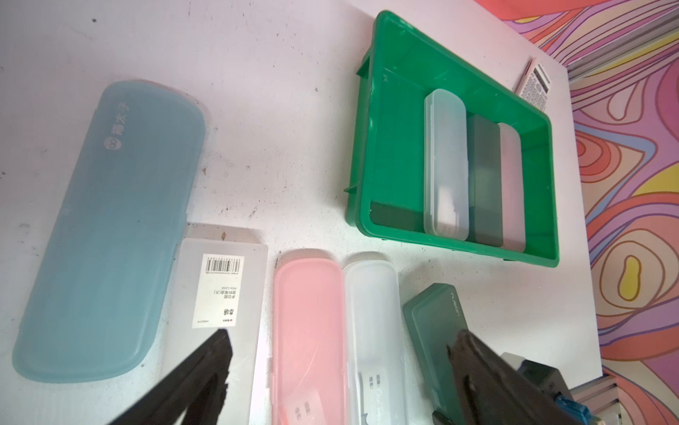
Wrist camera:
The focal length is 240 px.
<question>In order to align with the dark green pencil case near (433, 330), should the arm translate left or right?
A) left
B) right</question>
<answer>B) right</answer>
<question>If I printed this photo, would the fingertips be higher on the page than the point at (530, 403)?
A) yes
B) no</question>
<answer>A) yes</answer>
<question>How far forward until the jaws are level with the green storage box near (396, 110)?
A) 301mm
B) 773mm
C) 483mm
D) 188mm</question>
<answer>A) 301mm</answer>
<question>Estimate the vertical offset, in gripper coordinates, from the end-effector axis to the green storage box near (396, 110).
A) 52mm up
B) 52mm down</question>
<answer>A) 52mm up</answer>
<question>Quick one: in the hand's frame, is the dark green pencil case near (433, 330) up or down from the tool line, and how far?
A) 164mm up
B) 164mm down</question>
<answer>B) 164mm down</answer>
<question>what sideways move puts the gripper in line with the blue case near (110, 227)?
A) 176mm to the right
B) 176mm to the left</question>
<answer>B) 176mm to the left</answer>
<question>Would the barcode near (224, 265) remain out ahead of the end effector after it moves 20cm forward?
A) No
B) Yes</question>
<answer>A) No</answer>
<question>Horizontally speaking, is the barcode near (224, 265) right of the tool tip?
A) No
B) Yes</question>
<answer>A) No</answer>
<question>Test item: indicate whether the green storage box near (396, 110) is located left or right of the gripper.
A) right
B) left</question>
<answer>A) right</answer>
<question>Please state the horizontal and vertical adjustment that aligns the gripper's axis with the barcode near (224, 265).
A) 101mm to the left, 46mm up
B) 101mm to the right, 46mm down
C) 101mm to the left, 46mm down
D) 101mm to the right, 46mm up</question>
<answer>C) 101mm to the left, 46mm down</answer>
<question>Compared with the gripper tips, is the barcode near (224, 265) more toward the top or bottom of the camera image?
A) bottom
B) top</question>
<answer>B) top</answer>
